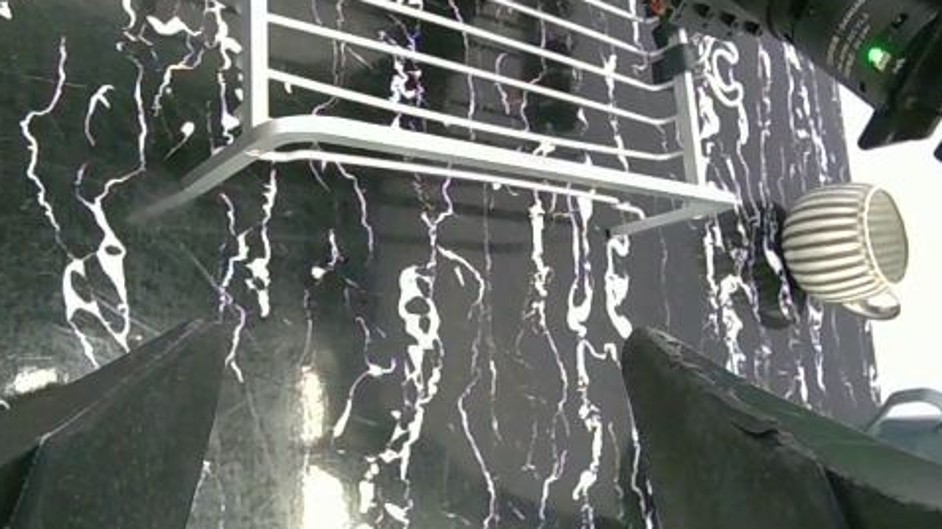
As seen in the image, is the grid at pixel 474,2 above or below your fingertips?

In the image, the grid at pixel 474,2 is above the fingertips.

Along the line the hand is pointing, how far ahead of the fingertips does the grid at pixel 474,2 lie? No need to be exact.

Around 0.34m forward.

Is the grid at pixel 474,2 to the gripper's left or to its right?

I'd say right.

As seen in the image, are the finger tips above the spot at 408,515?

Yes.

